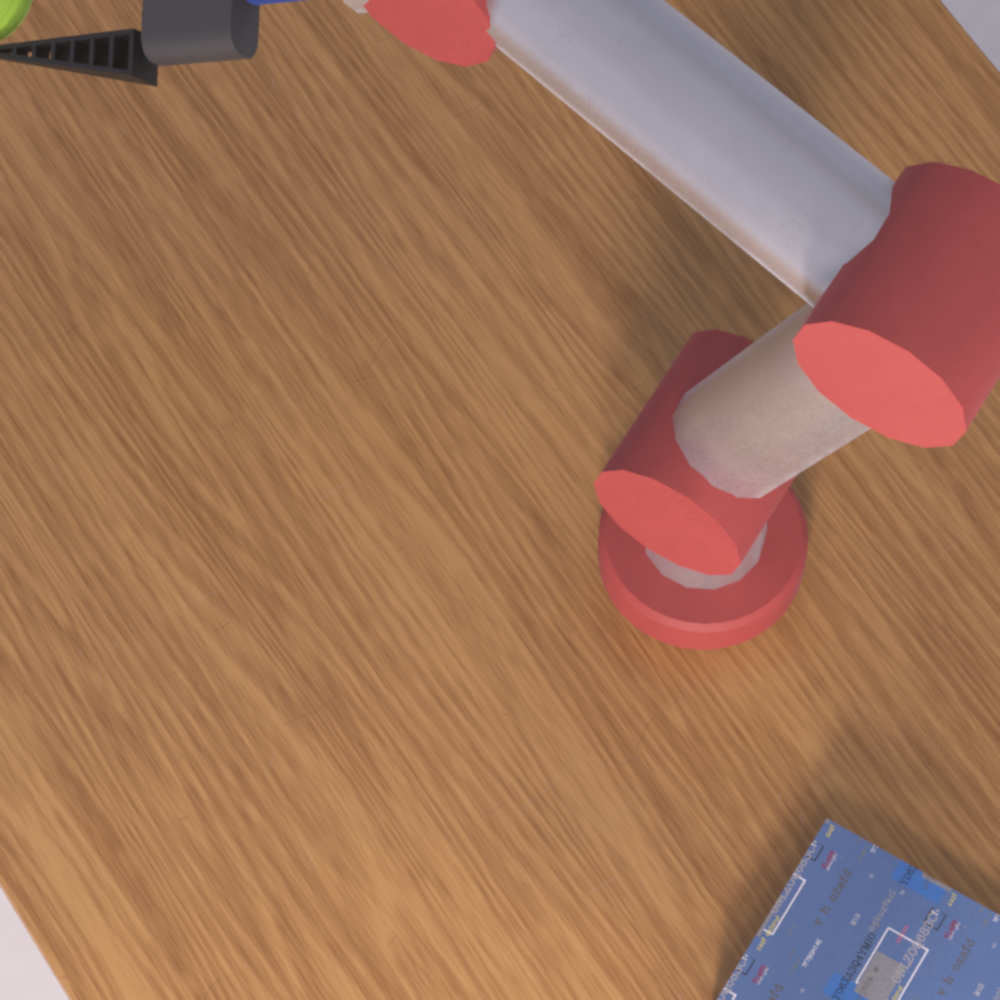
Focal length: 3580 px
(1) dist the spot at (293, 290) to the spot at (947, 159) (centimetres)?
Solution: 44cm
(2) How far is the spot at (771, 501) from where the picture was taken (centimetres)?
Solution: 208cm
(3) Using depth, how far is the spot at (471, 403) from the spot at (108, 363) (centimetres)?
Solution: 23cm
(4) Along the viewing direction, how far away is the spot at (293, 290) (centimetres)?
Solution: 232cm
